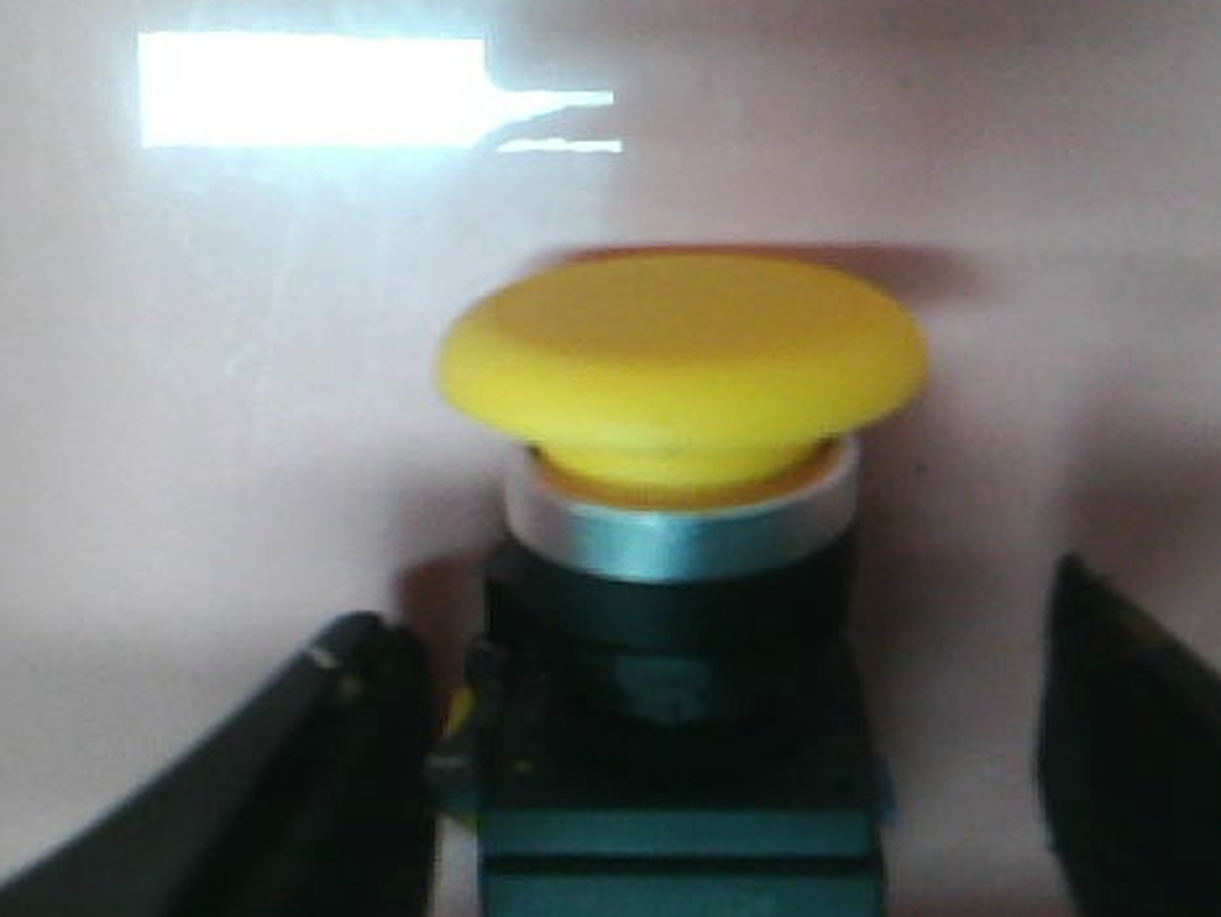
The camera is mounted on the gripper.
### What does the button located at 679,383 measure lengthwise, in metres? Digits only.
0.038

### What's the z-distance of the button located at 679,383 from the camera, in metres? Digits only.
0.091

